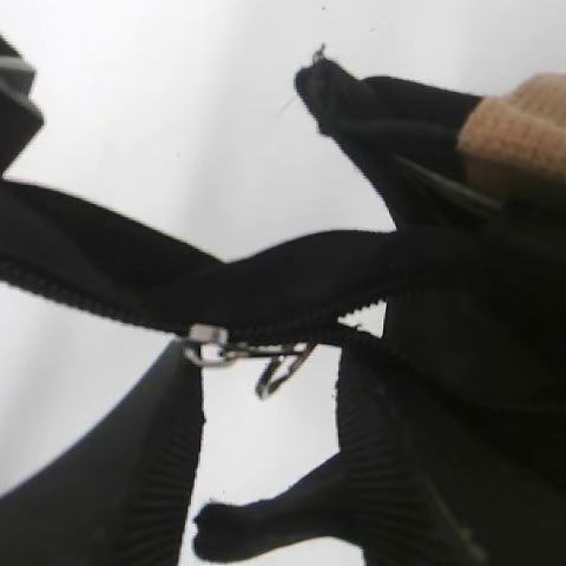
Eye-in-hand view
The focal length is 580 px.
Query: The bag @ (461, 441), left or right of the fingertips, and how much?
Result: 2.5 centimetres right to line up with the bag @ (461, 441).
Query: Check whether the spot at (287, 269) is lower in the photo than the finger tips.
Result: No.
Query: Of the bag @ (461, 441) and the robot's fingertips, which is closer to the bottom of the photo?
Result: The bag @ (461, 441) is closer to the bottom edge than the robot's fingertips.
